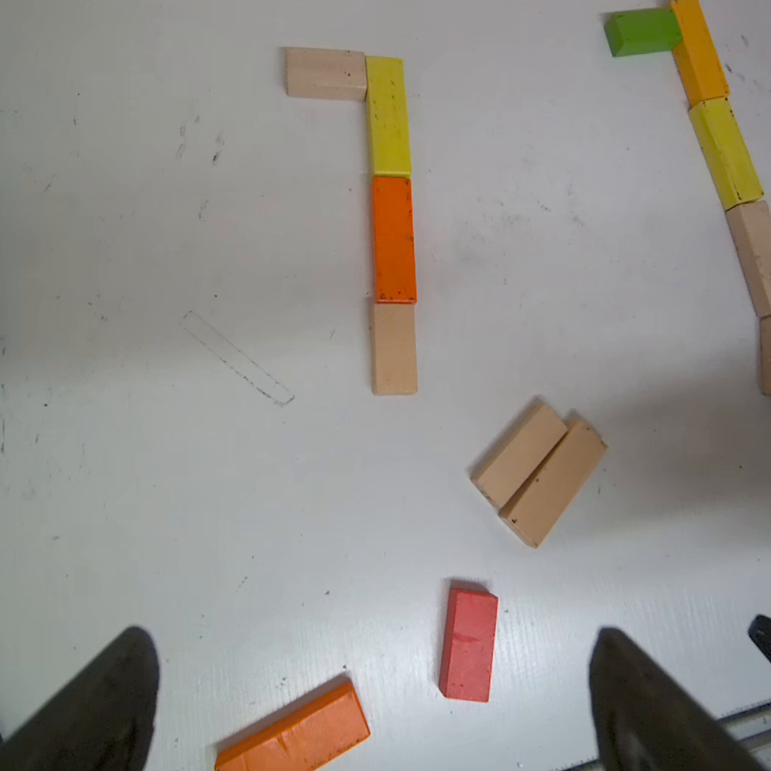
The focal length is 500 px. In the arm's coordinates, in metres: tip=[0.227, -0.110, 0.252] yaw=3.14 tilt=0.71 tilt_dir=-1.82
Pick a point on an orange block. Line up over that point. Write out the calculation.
Orange block: pixel (270, 760)
Where the gripper would land: (297, 538)
Error right in the image ≈ -0.013 m
Error up in the image ≈ -0.115 m
Image right, in the arm's axes = (cos(yaw), sin(yaw)) = (cos(3.14), sin(3.14)) = (-1.000, 0.002)
Image up, in the arm's axes = (-sin(yaw), cos(yaw)) = (-0.002, -1.000)
Move = error right × image right + error up × image up = -0.013 × (-1.000, 0.002) + (-0.115) × (-0.002, -1.000) = (0.013, 0.115) m
New position = tip + move = (0.227, -0.110) + (0.013, 0.115) = (0.240, 0.005) m
Length of the move = √(0.013² + 0.115²) = 0.116 m
Lined up to begin with (within 0.02 m)? 0.116 ≥ 0.02, so no
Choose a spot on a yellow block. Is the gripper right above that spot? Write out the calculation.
Yellow block: pixel (385, 68)
Where the gripper would land: (297, 538)
Error right in the image ≈ 0.053 m
Error up in the image ≈ 0.319 m
Image right, in the arm's axes = (cos(yaw), sin(yaw)) = (cos(3.14), sin(3.14)) = (-1.000, 0.002)
Image up, in the arm's axes = (-sin(yaw), cos(yaw)) = (-0.002, -1.000)
Move = error right × image right + error up × image up = 0.053 × (-1.000, 0.002) + 0.319 × (-0.002, -1.000) = (-0.054, -0.319) m
New position = tip + move = (0.227, -0.110) + (-0.054, -0.319) = (0.173, -0.429) m
Length of the move = √((-0.054)² + (-0.319)²) = 0.324 m
Lined up (within 0.02 m)? 0.324 ≥ 0.02, so no
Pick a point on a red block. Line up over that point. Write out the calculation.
Red block: pixel (468, 652)
Where the gripper would land: (297, 538)
Error right in the image ≈ 0.109 m
Error up in the image ≈ -0.066 m
Image right, in the arm's axes = (cos(yaw), sin(yaw)) = (cos(3.14), sin(3.14)) = (-1.000, 0.002)
Image up, in the arm's axes = (-sin(yaw), cos(yaw)) = (-0.002, -1.000)
Move = error right × image right + error up × image up = 0.109 × (-1.000, 0.002) + (-0.066) × (-0.002, -1.000) = (-0.109, 0.066) m
New position = tip + move = (0.227, -0.110) + (-0.109, 0.066) = (0.118, -0.044) m
Length of the move = √((-0.109)² + 0.066²) = 0.127 m
Lined up to begin with (within 0.02 m)? 0.127 ≥ 0.02, so no
